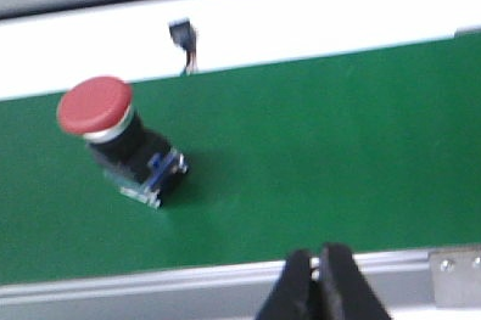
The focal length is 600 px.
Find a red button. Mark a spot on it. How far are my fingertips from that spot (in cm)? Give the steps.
Where the fingertips would meet: pixel (330, 295), depth ≈ 11.7 cm
Red button: pixel (95, 105), depth ≈ 29.4 cm
Forward = object depth - fingertip depth = 29.4 - 11.7 = 17.7 cm
Right of the fingertips ≈ -11.0 cm
Down from the fingertips ≈ -4.4 cm
Total distance = sqrt(forward^2 + right^2 + down^2) = sqrt(17.7^2 + (-11.0)^2 + (-4.4)^2) = 21.3 cm
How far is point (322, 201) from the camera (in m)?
0.32
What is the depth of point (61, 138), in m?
0.39
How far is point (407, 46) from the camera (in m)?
0.38
